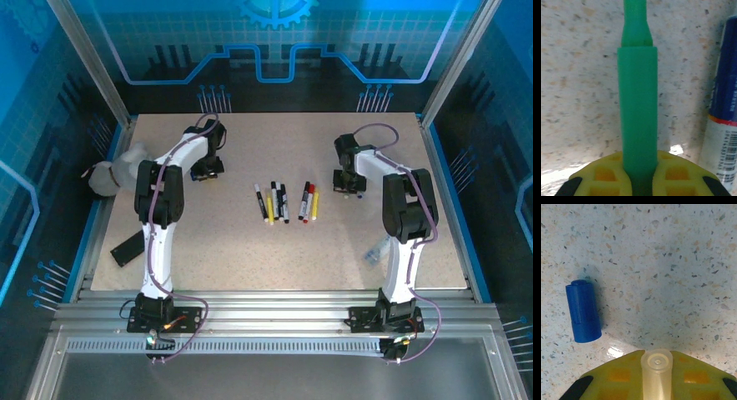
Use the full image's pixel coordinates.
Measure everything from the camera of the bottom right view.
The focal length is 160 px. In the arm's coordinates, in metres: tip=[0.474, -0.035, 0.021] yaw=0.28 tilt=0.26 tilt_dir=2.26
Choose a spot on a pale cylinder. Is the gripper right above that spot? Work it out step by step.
Pale cylinder: pixel (657, 361)
Going straight down, the gripper lands at: (657, 360)
Gap right in the image ≈ 0.002 m
Gap up in the image ≈ 0.006 m
Image right, in the arm's axes = (cos(yaw), sin(yaw)) = (cos(0.28), sin(0.28)) = (0.961, 0.276)
Image up, in the arm's axes = (-sin(yaw), cos(yaw)) = (-0.276, 0.961)
Move = gap right × image right + gap up × image up = 0.002 × (0.961, 0.276) + 0.006 × (-0.276, 0.961) = (0.000, 0.006) m
New position = tip + move = (0.474, -0.035) + (0.000, 0.006) = (0.474, -0.029) m
Length of the move = √(0.000² + 0.006²) = 0.006 m
Lined up (within 0.02 m)? 0.006 < 0.02, so yes
